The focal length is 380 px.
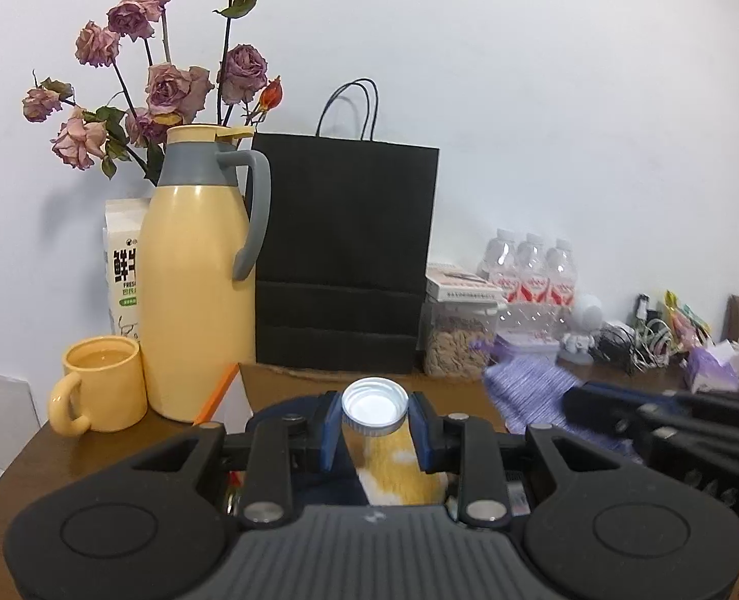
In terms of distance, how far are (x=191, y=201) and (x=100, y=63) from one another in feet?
0.927

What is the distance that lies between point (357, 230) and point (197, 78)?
0.933 feet

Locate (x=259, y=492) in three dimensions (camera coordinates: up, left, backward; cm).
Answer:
(-3.7, 2.2, -6.5)

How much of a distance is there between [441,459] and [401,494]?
165 millimetres

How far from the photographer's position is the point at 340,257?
509 millimetres

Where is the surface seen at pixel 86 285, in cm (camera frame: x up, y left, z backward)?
(3.0, 52.3, -56.2)

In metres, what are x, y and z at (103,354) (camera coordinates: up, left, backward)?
(-0.062, 0.316, -0.369)

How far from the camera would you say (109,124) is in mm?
396

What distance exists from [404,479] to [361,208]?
13.82 inches

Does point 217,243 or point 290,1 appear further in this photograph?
point 290,1

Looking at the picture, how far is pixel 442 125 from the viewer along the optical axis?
58.0 centimetres

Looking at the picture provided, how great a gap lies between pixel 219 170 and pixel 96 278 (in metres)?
0.417

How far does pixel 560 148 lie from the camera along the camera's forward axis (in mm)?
613

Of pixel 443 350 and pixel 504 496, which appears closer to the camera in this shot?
pixel 504 496

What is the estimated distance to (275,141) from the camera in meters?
0.467

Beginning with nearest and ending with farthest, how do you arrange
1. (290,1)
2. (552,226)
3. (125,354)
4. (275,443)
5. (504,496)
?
(504,496)
(275,443)
(125,354)
(290,1)
(552,226)

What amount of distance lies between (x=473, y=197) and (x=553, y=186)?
16.9 cm

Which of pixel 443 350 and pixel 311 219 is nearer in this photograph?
pixel 311 219

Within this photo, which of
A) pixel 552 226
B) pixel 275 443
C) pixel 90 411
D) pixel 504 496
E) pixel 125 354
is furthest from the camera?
pixel 552 226

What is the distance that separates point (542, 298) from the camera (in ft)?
2.058

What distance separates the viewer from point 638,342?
0.659 m

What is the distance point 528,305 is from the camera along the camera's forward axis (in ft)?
2.053

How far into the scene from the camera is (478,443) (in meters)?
0.087
